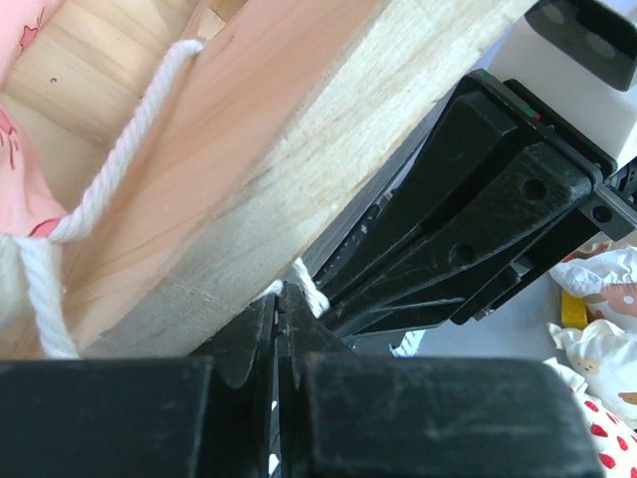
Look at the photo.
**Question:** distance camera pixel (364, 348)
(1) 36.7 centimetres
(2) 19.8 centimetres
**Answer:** 1

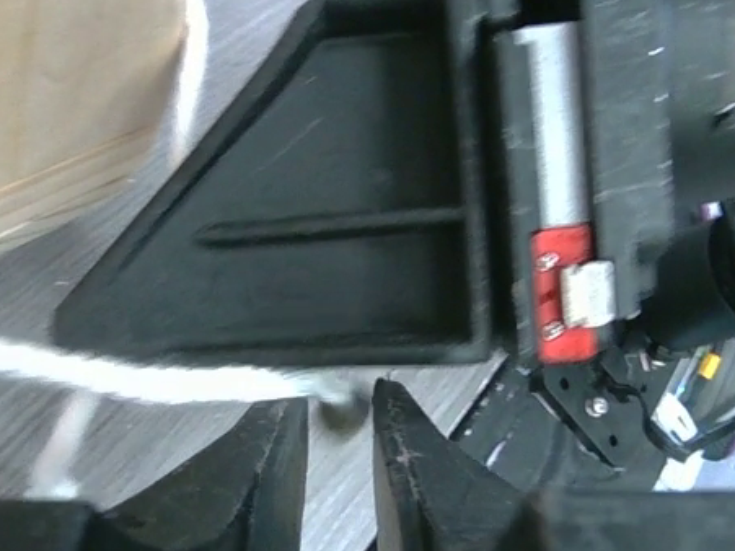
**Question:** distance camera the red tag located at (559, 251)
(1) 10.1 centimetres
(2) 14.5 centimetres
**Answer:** 1

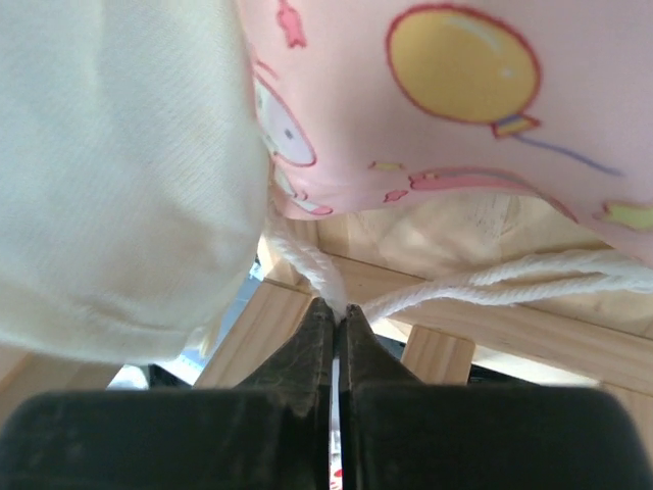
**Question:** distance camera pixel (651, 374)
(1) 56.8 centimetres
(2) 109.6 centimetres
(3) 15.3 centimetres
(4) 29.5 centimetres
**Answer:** 3

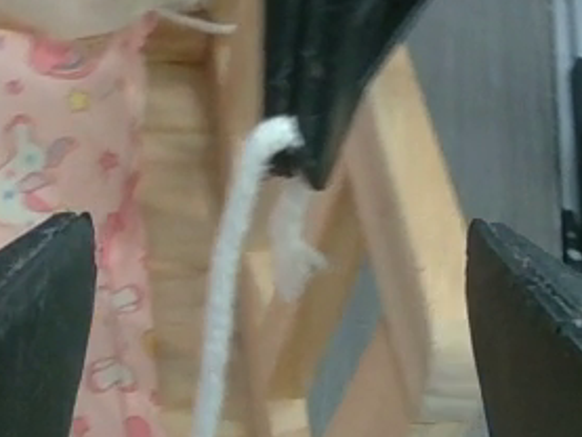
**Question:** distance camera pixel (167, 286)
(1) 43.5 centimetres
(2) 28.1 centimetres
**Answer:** 1

